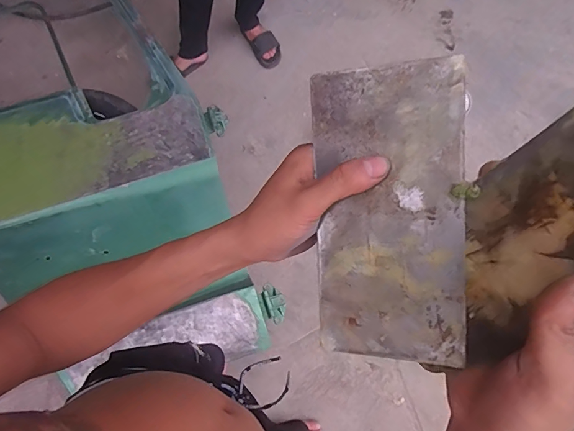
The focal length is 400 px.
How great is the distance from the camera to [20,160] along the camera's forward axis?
4.129 ft

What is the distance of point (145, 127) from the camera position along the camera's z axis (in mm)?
1315

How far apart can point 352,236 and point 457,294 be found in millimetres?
78

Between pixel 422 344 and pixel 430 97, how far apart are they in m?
0.164

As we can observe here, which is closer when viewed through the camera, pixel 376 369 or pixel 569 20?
pixel 376 369

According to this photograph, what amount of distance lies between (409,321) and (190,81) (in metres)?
1.628

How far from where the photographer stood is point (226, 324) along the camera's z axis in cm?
110.2

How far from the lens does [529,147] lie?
0.734 ft

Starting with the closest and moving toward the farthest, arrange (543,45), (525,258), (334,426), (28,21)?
(525,258), (334,426), (28,21), (543,45)

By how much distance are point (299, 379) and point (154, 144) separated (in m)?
0.905

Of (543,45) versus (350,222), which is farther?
(543,45)

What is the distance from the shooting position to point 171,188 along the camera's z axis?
1266mm

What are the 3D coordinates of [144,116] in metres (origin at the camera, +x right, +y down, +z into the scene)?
(-0.475, -0.326, 1.340)

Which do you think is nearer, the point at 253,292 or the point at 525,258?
the point at 525,258

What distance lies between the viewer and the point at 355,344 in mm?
289

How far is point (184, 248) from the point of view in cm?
32.2

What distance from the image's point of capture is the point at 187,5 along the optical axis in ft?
4.984

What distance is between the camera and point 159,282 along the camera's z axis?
1.098 feet

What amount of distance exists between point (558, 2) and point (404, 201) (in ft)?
7.184

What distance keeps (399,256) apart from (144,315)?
220mm

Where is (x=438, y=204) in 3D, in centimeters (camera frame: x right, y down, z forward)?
(9.9, -0.6, 26.9)

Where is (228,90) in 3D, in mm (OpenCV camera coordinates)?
(-245, -514, 1689)

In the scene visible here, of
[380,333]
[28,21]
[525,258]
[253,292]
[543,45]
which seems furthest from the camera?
[543,45]
